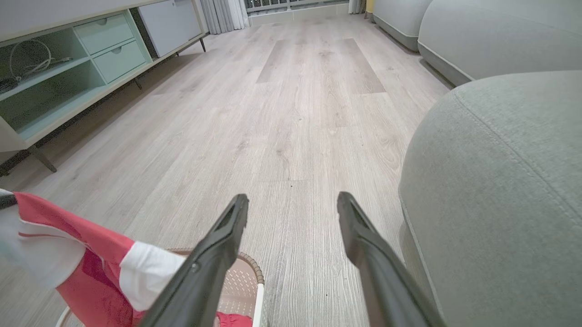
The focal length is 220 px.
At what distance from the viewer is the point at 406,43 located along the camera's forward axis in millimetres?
1510

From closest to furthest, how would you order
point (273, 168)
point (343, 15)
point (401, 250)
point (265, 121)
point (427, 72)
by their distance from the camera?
point (401, 250)
point (273, 168)
point (265, 121)
point (427, 72)
point (343, 15)

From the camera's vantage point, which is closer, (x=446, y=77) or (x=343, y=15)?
(x=446, y=77)

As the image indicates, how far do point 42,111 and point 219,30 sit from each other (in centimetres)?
261.8

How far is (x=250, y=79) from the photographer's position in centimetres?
154.1

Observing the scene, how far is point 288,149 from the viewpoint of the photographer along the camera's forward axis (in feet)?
2.842

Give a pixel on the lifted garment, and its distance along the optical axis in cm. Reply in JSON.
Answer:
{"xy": [91, 263], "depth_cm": 28.8}

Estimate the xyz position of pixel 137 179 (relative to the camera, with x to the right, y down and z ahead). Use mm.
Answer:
(-579, 63, 849)

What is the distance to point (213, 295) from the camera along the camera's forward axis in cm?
7.1

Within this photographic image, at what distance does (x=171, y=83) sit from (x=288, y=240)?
168.6 centimetres

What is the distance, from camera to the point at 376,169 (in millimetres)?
714

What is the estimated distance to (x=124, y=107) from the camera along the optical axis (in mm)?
1474

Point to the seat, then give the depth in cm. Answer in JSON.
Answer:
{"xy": [500, 181], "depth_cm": 21.7}

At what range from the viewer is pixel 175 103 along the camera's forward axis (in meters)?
1.397

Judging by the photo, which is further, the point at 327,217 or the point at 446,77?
the point at 446,77

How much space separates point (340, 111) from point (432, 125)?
0.710 m

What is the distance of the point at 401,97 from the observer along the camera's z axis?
104.9 centimetres

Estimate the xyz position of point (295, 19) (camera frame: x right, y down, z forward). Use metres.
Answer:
(0.074, -2.105, 3.296)

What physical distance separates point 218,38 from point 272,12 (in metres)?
0.988
